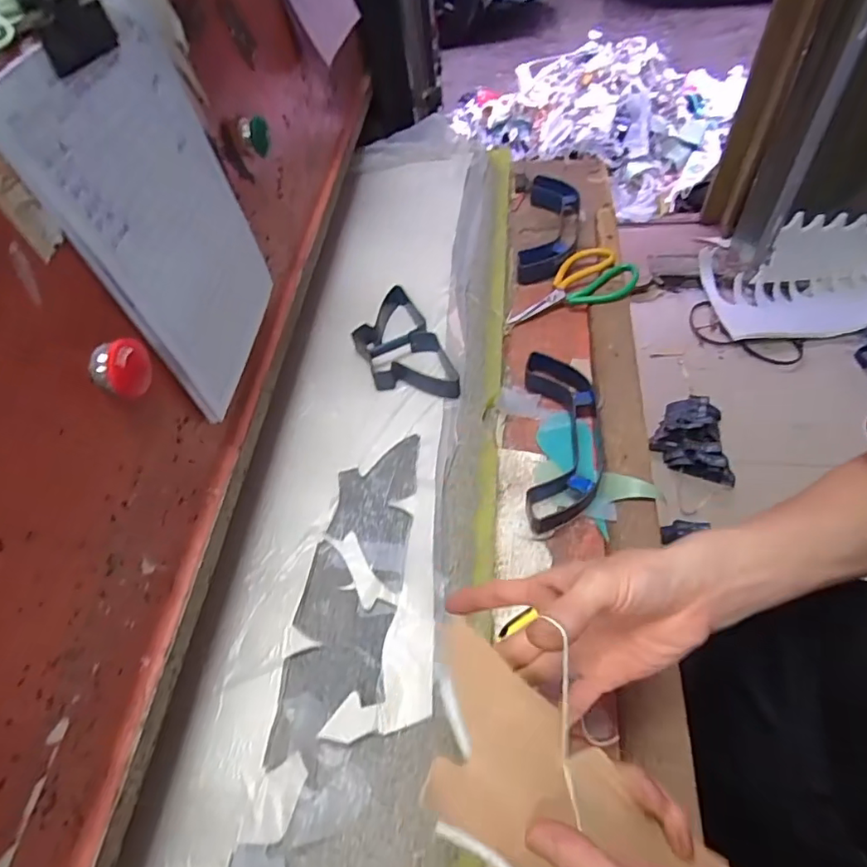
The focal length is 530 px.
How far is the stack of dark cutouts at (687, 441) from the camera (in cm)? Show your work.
Opposite edges: (693, 395), (693, 477)
Real size ≈ 25.3 cm
Apparent size = 477 - 395 = 82 px
Depth = focal length · real size / apparent size = 530 · 25.3 / 82 = 163.5 cm
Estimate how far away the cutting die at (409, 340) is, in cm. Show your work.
Opposite edges: (392, 287), (456, 398)
Real size ≈ 16.5 cm
Apparent size = √((456 - 392)² + (398 - 287)²) = 128 px
Depth = focal length · real size / apparent size = 530 · 16.5 / 128 = 68.3 cm
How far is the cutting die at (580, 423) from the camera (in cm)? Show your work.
Opposite edges: (542, 353), (546, 535)
Real size ≈ 20.9 cm
Apparent size = √((546 - 542)² + (535 - 353)²) = 182 px
Depth = focal length · real size / apparent size = 530 · 20.9 / 182 = 60.9 cm
